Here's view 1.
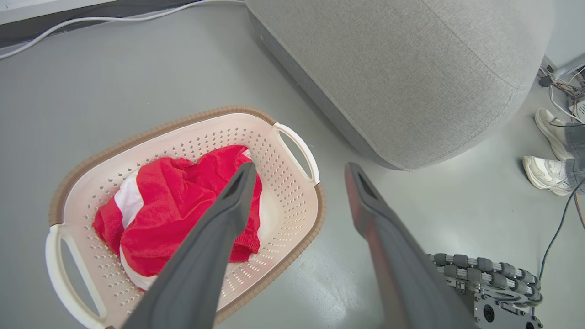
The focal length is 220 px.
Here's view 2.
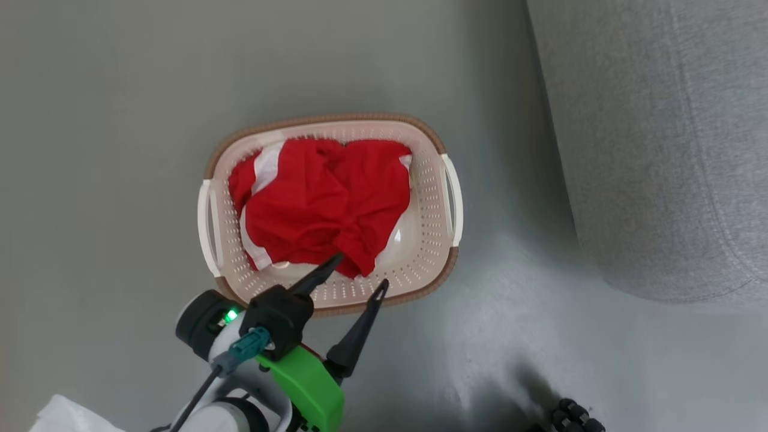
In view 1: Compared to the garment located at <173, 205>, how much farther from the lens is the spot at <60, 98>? 56 millimetres.
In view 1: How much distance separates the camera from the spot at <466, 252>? 490 millimetres.
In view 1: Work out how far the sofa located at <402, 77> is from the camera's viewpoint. 299 millimetres.
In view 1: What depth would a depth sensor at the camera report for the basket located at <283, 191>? 365 millimetres.
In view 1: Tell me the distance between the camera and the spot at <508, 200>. 607 millimetres.
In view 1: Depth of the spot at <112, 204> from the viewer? 246 millimetres.
